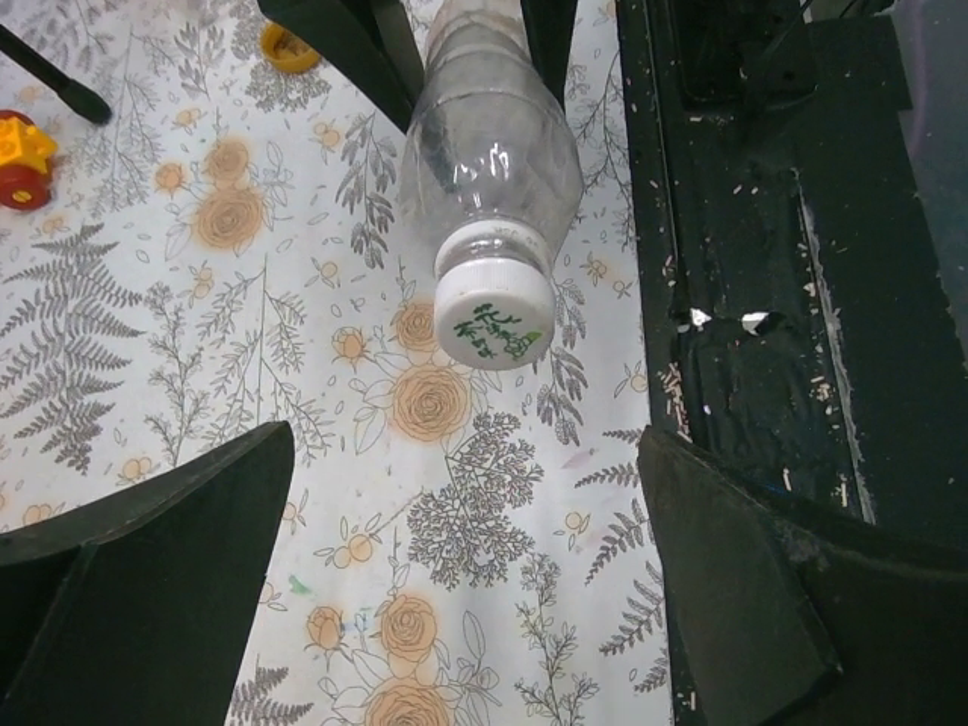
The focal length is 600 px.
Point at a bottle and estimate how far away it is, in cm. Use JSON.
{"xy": [492, 189], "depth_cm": 15.9}
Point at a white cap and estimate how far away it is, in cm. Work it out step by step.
Position in the image: (495, 301)
Opposite edges: (434, 313), (554, 313)
Span in pixels = 554 - 434 = 120 px
Actual span ≈ 2.8 cm
Distance = focal length · actual span / span in pixels = 600 · 2.8 / 120 = 14.0 cm
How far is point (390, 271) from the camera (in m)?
0.326
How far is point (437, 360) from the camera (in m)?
0.307
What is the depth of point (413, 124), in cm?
18.5
